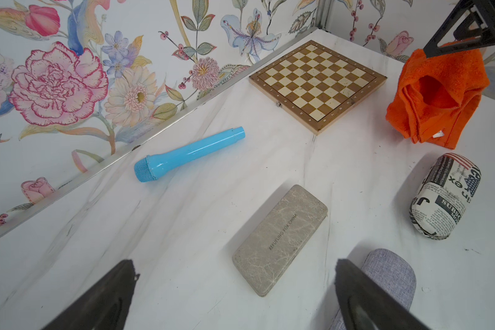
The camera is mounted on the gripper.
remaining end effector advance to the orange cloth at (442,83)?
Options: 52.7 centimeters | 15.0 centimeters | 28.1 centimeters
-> 28.1 centimeters
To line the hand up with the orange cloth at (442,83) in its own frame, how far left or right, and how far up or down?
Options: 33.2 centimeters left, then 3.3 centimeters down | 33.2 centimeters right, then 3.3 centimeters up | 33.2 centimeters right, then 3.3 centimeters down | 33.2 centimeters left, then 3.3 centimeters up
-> 33.2 centimeters right, then 3.3 centimeters up
